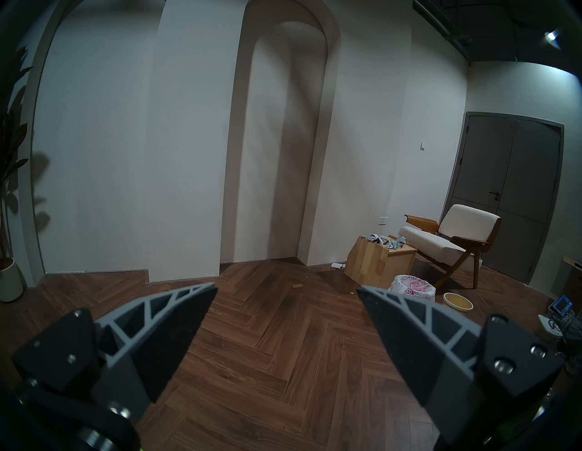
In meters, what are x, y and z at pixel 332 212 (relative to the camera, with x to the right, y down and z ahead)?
(0.413, -0.114, 2.011)

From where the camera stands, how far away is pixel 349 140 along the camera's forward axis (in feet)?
6.127

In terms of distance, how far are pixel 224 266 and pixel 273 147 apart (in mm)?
1053

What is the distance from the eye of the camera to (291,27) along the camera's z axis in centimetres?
153.1

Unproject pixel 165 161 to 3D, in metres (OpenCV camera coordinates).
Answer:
(-0.739, -0.385, 1.278)

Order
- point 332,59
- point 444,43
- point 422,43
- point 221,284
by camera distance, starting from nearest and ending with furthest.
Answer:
1. point 221,284
2. point 332,59
3. point 422,43
4. point 444,43

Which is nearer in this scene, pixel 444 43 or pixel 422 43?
pixel 422 43

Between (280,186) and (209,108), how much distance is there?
82.4 cm

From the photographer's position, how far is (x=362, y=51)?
1667mm

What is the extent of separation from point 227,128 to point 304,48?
3.262ft

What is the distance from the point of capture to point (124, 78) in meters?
1.157

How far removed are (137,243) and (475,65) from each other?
513.2 cm

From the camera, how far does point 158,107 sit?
116.8 cm

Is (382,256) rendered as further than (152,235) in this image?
Yes

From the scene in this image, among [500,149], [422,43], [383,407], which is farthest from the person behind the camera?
[500,149]

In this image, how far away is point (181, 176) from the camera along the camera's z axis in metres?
1.347

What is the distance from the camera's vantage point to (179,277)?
4.997 ft

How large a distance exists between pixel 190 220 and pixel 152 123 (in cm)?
63.8

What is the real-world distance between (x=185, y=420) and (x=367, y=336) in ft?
3.278

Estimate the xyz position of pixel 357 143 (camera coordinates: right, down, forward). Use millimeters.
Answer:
(621, -728, 1919)

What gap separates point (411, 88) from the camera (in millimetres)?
2369

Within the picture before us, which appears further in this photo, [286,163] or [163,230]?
[286,163]

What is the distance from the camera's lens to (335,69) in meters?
1.653
